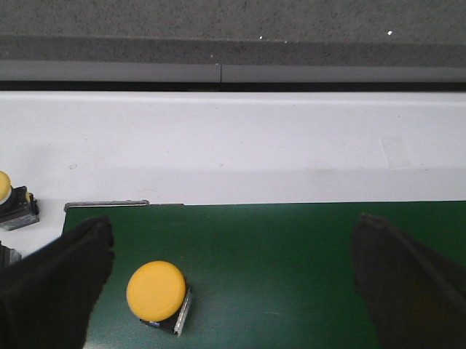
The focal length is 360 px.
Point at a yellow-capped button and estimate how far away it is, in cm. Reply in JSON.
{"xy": [156, 291], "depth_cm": 25.2}
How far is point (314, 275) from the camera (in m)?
0.315
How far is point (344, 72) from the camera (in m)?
0.489
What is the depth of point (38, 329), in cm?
7.1
